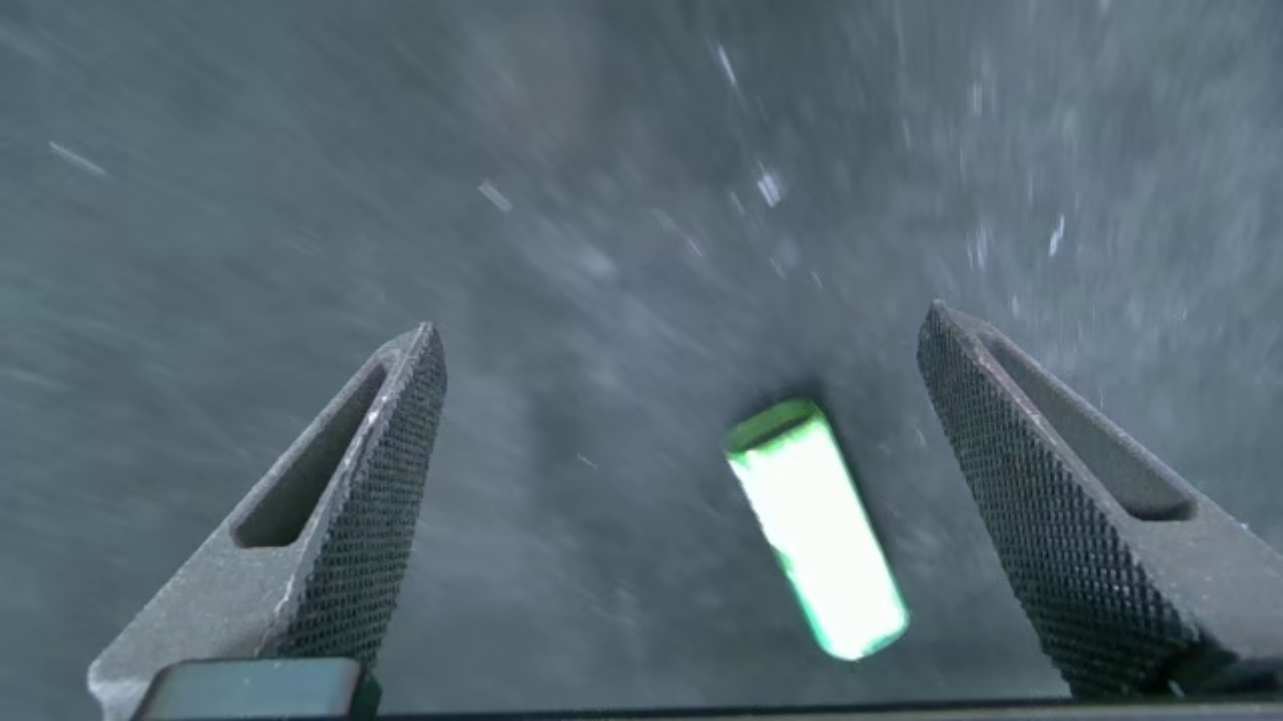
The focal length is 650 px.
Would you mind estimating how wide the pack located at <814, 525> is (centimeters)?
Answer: 3.1
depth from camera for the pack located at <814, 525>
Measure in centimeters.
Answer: 19.3
